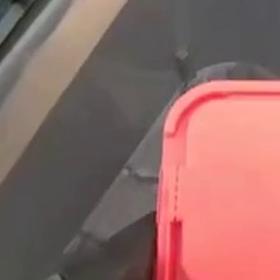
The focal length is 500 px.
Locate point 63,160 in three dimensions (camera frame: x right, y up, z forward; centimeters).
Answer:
(-2.6, -0.7, 18.5)

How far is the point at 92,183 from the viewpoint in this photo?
181mm

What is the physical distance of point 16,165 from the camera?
0.188 meters

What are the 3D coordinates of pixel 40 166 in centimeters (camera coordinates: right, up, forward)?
(-3.4, -1.0, 18.6)

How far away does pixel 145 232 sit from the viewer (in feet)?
0.309

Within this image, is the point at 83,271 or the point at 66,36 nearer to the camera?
the point at 83,271

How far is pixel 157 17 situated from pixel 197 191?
0.399 feet

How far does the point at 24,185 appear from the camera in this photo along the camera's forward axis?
0.608 ft

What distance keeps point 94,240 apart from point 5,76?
71 mm

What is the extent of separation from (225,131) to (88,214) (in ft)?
0.319

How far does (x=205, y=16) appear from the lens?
19.2 centimetres

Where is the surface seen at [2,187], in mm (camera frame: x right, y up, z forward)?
(-47, -17, 187)

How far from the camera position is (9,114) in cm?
19.5

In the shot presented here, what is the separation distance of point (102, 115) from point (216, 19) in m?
0.057

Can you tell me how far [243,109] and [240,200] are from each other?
1.7cm

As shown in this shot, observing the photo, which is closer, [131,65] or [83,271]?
[83,271]

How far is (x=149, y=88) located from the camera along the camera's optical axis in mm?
187

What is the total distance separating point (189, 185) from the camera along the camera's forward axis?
3.50 inches

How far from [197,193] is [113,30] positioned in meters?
0.123

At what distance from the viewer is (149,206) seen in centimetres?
17.4
